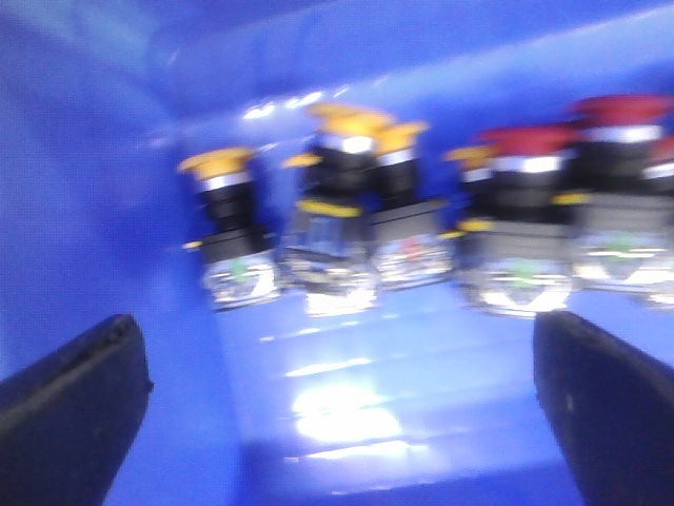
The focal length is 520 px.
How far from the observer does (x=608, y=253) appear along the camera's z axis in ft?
0.656

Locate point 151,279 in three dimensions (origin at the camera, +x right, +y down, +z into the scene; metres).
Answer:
(-0.079, 0.021, 0.221)

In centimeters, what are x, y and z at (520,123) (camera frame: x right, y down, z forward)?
(8.9, -5.2, 25.5)

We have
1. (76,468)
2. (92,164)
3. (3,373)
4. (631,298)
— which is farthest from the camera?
(631,298)

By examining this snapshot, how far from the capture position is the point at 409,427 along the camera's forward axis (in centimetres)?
26.9

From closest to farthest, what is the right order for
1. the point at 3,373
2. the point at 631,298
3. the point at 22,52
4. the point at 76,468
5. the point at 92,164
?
the point at 76,468, the point at 3,373, the point at 22,52, the point at 92,164, the point at 631,298

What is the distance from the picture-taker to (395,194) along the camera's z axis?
0.775 ft

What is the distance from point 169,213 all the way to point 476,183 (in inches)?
5.57

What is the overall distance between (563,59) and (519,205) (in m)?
0.092

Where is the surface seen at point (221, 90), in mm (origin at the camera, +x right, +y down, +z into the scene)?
(-61, -74, 273)

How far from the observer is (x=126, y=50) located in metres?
0.234

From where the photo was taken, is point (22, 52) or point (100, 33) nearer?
point (22, 52)

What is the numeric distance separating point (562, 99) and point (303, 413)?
205 mm

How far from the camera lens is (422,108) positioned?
0.853 feet

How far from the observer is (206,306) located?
26.4 centimetres

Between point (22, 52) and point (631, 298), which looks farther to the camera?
point (631, 298)

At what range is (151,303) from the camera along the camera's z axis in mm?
218

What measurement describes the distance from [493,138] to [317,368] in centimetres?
14.6

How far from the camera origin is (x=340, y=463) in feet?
0.902

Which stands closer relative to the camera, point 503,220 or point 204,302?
point 503,220

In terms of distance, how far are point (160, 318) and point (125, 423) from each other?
13.4cm

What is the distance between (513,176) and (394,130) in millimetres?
55

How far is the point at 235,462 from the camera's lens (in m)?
0.261
